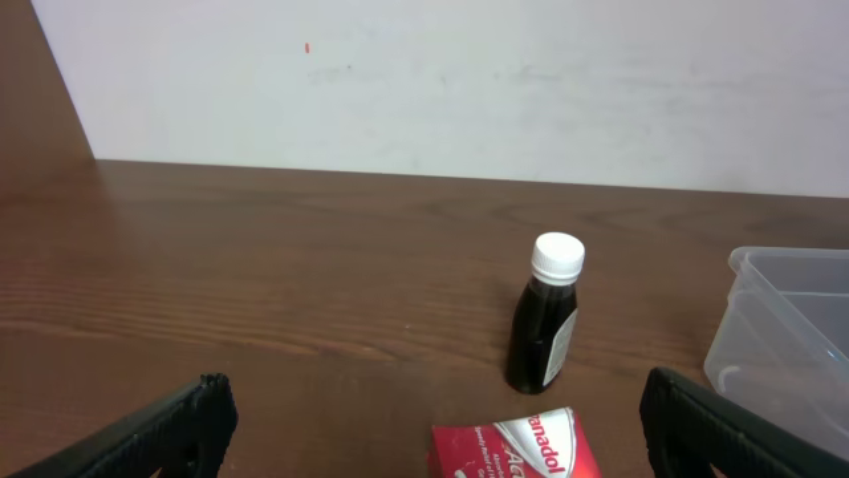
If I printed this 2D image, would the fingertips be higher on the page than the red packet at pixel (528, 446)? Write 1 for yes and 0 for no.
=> 1.
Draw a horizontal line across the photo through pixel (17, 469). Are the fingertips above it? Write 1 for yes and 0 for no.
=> 1.
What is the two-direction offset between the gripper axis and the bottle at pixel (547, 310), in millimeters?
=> The sideways and vertical offset from the gripper's axis to the bottle at pixel (547, 310) is 75mm to the right and 85mm down.
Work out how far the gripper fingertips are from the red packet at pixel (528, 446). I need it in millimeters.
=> Distance is 163mm.
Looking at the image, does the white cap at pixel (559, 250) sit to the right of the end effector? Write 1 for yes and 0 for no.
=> 1
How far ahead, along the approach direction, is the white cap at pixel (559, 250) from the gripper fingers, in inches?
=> Roughly 6.2in ahead of the tips.
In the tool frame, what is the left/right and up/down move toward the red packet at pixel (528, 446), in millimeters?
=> Move the gripper 54mm to the right and 127mm down.
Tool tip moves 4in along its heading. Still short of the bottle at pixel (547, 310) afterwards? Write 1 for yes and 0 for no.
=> 1
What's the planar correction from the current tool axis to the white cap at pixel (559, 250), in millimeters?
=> The in-plane displacement from the gripper axis to the white cap at pixel (559, 250) amounts to 78mm to the right and 46mm down.
